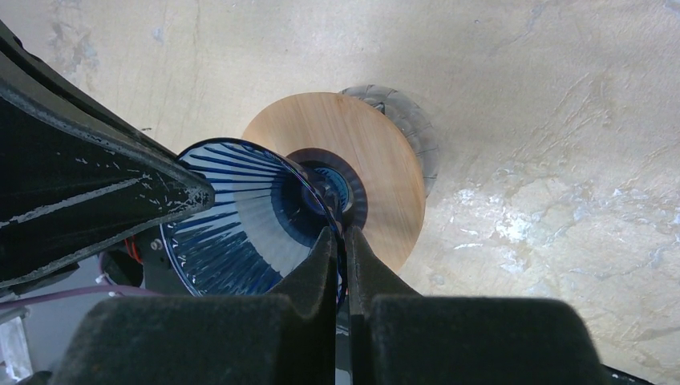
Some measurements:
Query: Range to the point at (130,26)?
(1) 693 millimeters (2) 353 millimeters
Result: 2
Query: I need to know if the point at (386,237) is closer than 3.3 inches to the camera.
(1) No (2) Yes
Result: 1
